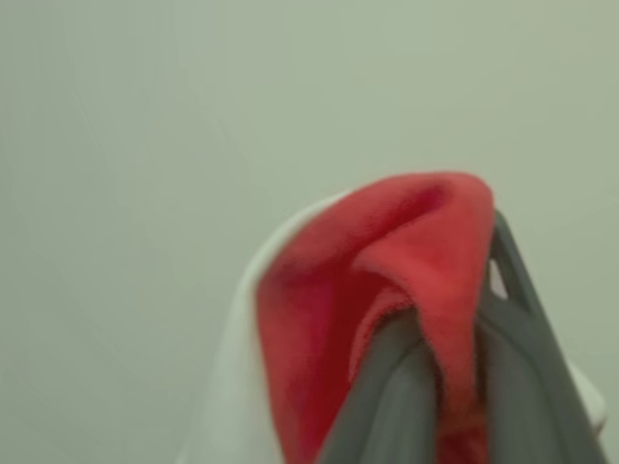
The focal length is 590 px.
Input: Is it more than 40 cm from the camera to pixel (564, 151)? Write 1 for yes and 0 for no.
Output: 1
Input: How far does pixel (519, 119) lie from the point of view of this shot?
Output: about 68.0 cm
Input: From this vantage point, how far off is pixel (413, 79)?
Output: about 68.3 cm
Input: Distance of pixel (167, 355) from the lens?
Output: about 71.5 cm
